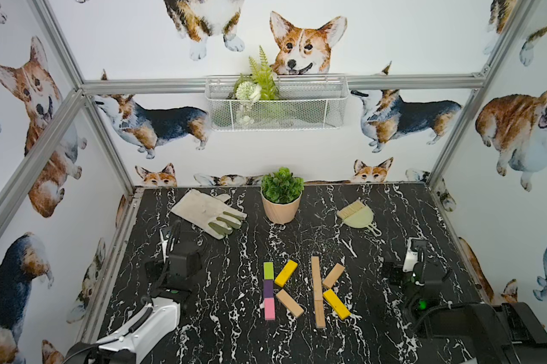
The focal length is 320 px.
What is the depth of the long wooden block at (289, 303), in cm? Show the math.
Edge pixels: (277, 291), (301, 315)
Actual size ≈ 9.5 cm
Size in the image = √((301 − 277)² + (315 − 291)²) = 34 px
Distance from the camera = focal length × actual size / size in the image = 320 × 9.5 / 34 = 89.4 cm
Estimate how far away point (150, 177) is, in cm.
124.9
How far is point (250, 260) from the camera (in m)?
1.03
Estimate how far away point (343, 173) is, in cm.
125.6
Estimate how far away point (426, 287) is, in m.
0.70
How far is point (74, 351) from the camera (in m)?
0.44
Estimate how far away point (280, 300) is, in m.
0.93
